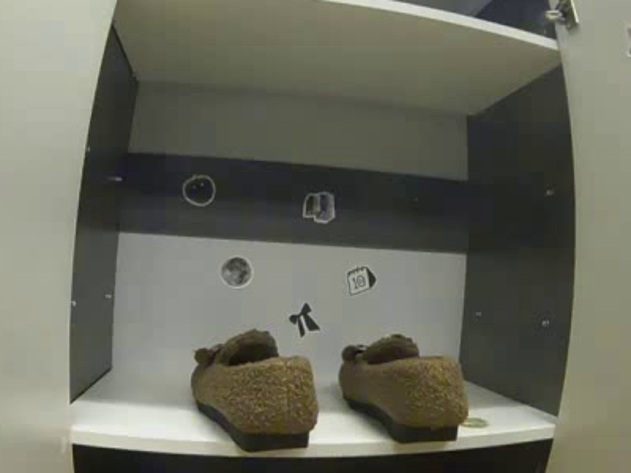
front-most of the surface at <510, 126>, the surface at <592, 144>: The surface at <592, 144>
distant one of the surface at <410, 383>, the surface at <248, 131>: The surface at <248, 131>
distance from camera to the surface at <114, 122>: 52.4 cm
